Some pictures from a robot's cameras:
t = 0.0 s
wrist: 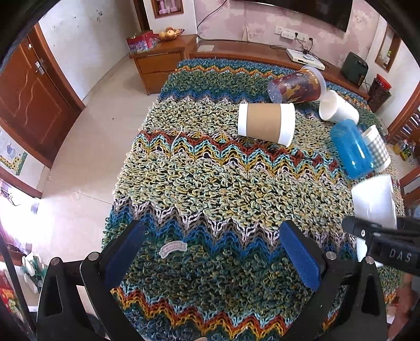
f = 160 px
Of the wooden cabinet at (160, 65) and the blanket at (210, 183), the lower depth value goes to the blanket.
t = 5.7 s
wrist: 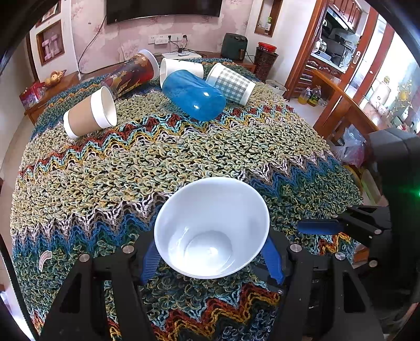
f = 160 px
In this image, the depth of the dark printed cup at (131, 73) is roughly 25.3 centimeters.
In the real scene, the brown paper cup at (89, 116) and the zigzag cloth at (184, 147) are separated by 15.6 centimeters, point to point.
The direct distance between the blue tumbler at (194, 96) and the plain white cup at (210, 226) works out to 19.1 centimeters.
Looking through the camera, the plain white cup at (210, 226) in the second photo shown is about 12.2 centimeters away.
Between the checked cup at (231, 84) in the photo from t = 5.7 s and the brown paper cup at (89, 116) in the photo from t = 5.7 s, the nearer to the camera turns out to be the brown paper cup.
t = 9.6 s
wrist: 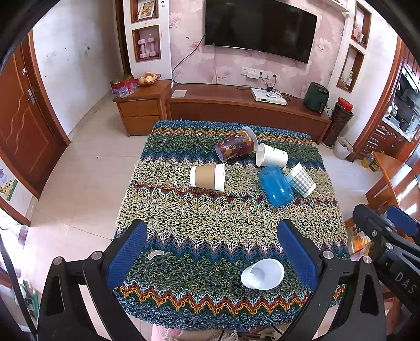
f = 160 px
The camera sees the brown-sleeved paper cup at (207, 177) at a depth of 38.8 centimeters.
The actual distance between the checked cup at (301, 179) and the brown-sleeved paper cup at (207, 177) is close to 25.6 centimeters.
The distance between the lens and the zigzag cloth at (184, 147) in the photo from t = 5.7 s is 22.7 centimeters.
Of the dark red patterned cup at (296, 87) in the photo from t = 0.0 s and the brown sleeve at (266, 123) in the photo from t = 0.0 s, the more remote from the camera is the dark red patterned cup.
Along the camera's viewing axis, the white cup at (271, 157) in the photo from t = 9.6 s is 43.9 centimeters out.
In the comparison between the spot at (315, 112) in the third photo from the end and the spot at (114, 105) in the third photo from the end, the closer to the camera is the spot at (315, 112) in the third photo from the end.
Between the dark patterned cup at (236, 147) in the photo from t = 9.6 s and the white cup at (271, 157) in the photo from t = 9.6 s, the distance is 10.6 centimeters.
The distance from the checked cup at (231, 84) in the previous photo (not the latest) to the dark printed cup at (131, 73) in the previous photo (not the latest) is 20.3 centimeters.
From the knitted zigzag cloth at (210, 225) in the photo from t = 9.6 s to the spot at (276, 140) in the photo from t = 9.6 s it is 41.1 centimeters.
